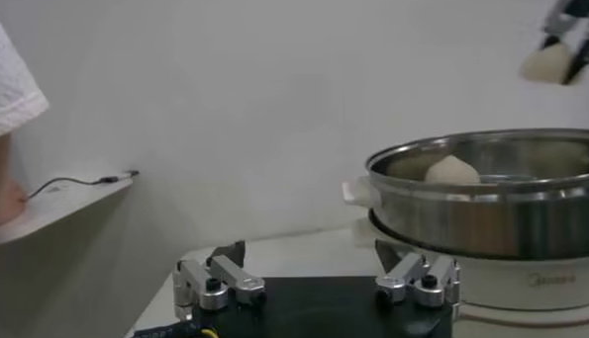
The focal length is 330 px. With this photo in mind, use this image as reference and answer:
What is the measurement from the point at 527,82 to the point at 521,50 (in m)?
0.071

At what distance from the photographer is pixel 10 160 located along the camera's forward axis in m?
0.769

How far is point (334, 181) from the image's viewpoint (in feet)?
2.532

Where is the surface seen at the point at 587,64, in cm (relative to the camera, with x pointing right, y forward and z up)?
(40.8, 44.9, 14.5)

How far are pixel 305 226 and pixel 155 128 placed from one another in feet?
1.383

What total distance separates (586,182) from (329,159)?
1.720ft

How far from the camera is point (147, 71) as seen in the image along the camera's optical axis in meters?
0.719

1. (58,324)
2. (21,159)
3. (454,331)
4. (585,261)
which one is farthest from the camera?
(58,324)

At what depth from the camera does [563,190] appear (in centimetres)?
26.4

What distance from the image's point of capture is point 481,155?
510 millimetres

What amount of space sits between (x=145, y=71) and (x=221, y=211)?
14.32 inches

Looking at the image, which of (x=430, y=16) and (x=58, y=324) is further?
(x=58, y=324)

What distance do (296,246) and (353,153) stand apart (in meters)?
0.250

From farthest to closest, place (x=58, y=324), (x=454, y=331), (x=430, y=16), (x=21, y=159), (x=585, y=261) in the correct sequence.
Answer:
(x=58, y=324), (x=21, y=159), (x=430, y=16), (x=454, y=331), (x=585, y=261)

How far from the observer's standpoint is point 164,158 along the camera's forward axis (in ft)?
2.507

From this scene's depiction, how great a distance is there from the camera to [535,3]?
0.677 m

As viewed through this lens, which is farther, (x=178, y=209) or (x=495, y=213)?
(x=178, y=209)

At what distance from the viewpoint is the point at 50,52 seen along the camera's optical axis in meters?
0.711

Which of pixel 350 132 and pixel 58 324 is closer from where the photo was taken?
pixel 350 132

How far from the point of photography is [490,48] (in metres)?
0.699

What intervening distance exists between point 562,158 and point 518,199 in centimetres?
25.0

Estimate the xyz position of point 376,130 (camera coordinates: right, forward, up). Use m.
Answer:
(0.187, 0.743, 0.087)

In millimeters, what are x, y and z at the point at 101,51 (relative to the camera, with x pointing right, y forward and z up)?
(-426, 710, 258)
